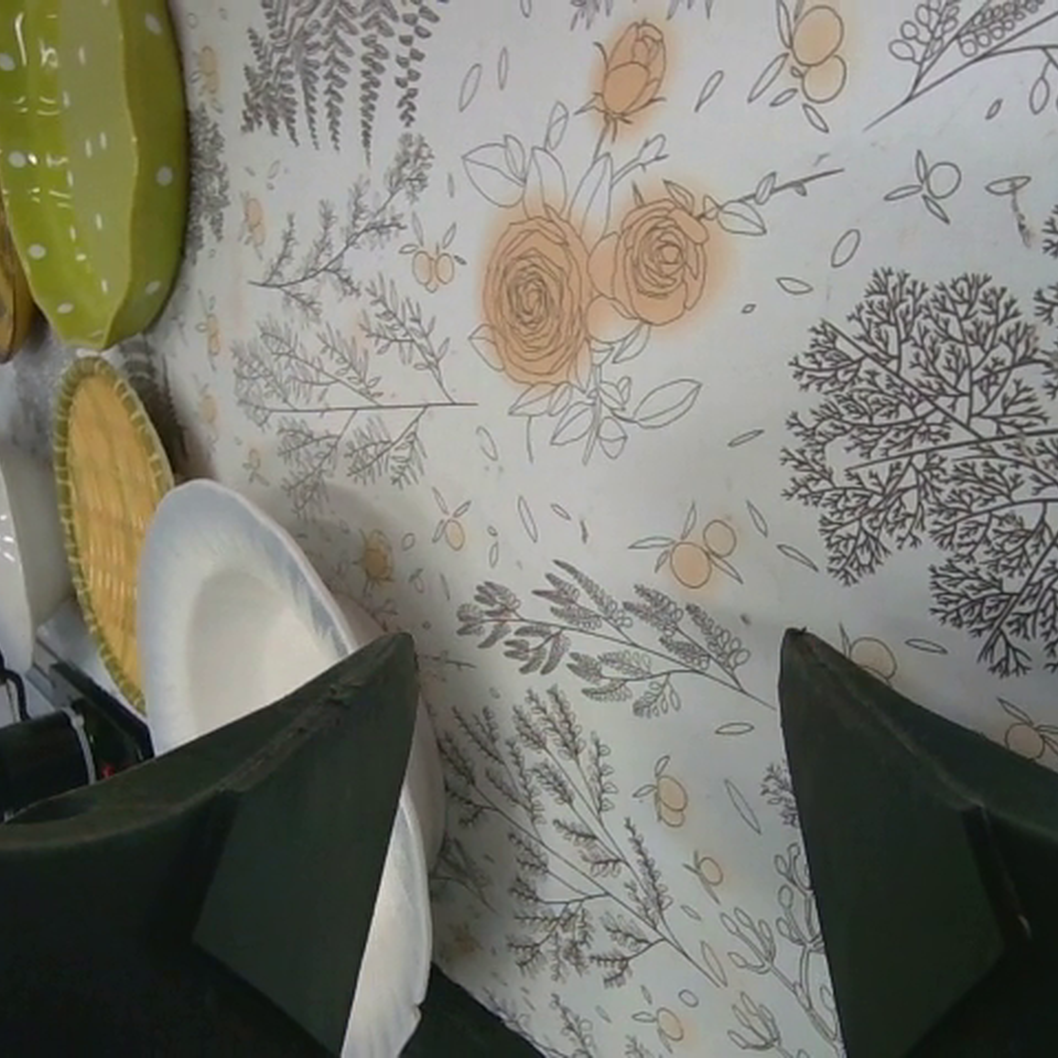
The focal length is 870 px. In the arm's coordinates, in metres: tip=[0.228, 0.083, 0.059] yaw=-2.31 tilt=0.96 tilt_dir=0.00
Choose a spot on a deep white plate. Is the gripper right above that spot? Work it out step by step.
Deep white plate: at (243, 622)
Spot straight below the gripper: (762, 591)
Error right in the picture ≈ -0.218 m
Error up in the picture ≈ -0.053 m
Picture right, in the arm's axes = (cos(yaw), sin(yaw)) = (cos(-2.31), sin(-2.31)) = (-0.674, -0.739)
Picture up, in the arm's axes = (-sin(yaw), cos(yaw)) = (0.739, -0.674)
Move = error right × picture right + error up × picture up = -0.218 × (-0.674, -0.739) + (-0.053) × (0.739, -0.674) = (0.108, 0.197) m
Goal = tip + move = (0.228, 0.083) + (0.108, 0.197) = (0.336, 0.280) m
Distance to move = √(0.108² + 0.197²) = 0.225 m
Lined up (within 0.02 m)? 0.225 ≥ 0.02, so no
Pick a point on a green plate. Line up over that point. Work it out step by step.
Green plate: at (82, 71)
Spot straight below the gripper: (762, 591)
Error right in the picture ≈ -0.353 m
Error up in the picture ≈ 0.168 m
Picture right, in the arm's axes = (cos(yaw), sin(yaw)) = (cos(-2.31), sin(-2.31)) = (-0.674, -0.739)
Picture up, in the arm's axes = (-sin(yaw), cos(yaw)) = (0.739, -0.674)
Move = error right × picture right + error up × picture up = -0.353 × (-0.674, -0.739) + 0.168 × (0.739, -0.674) = (0.362, 0.148) m
Goal = tip + move = (0.228, 0.083) + (0.362, 0.148) = (0.590, 0.231) m
Distance to move = √(0.362² + 0.148²) = 0.391 m
Lined up to begin with (within 0.02 m)? 0.391 ≥ 0.02, so no
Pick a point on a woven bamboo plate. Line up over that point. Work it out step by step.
Woven bamboo plate: at (111, 461)
Spot straight below the gripper: (762, 591)
Error right in the picture ≈ -0.383 m
Error up in the picture ≈ -0.007 m, after correcting for the viewing angle (in raw pixels, the point is above the landing spot)
Picture right, in the arm's axes = (cos(yaw), sin(yaw)) = (cos(-2.31), sin(-2.31)) = (-0.674, -0.739)
Picture up, in the arm's axes = (-sin(yaw), cos(yaw)) = (0.739, -0.674)
Move = error right × picture right + error up × picture up = -0.383 × (-0.674, -0.739) + (-0.007) × (0.739, -0.674) = (0.253, 0.288) m
Goal = tip + move = (0.228, 0.083) + (0.253, 0.288) = (0.481, 0.371) m
Distance to move = √(0.253² + 0.288²) = 0.383 m
Lined up to begin with (within 0.02 m)? 0.383 ≥ 0.02, so no
